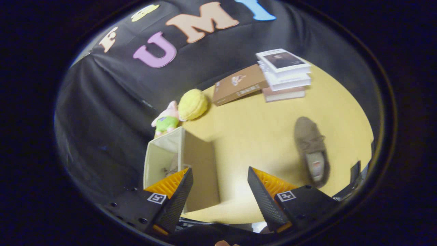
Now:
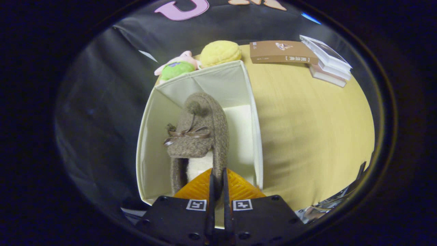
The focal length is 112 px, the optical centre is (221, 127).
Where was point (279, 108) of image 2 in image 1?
[232, 143]
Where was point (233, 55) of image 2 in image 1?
[197, 107]
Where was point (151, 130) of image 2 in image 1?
[151, 167]
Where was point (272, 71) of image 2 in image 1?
[230, 110]
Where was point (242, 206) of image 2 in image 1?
on the gripper
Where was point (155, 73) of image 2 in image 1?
[152, 125]
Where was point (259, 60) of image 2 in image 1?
[220, 103]
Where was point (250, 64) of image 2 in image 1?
[215, 107]
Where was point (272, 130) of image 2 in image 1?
[228, 160]
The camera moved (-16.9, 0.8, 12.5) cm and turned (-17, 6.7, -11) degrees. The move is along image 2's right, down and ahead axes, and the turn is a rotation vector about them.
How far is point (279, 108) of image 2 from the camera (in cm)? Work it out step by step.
In image 1: (232, 143)
Lens distortion: too large to triangulate
Depth by eye ≈ 28.1 cm
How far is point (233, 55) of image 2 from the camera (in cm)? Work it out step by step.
In image 1: (197, 107)
Lens distortion: too large to triangulate
Depth by eye ≈ 30.4 cm
